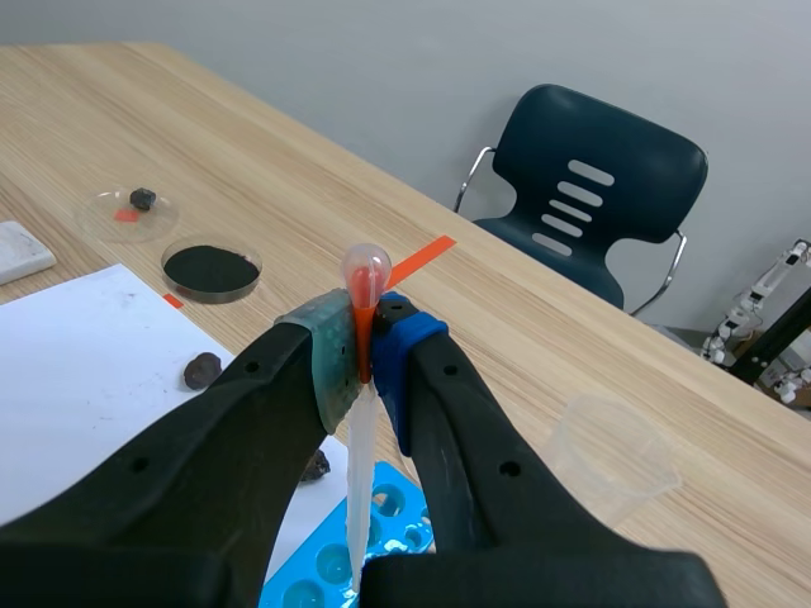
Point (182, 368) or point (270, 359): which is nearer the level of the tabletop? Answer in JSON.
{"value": "point (182, 368)"}

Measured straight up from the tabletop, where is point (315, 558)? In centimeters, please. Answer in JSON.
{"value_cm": 7.1}

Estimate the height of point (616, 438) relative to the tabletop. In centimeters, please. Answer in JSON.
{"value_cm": 7.5}

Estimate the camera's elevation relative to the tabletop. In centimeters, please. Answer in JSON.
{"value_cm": 32.5}

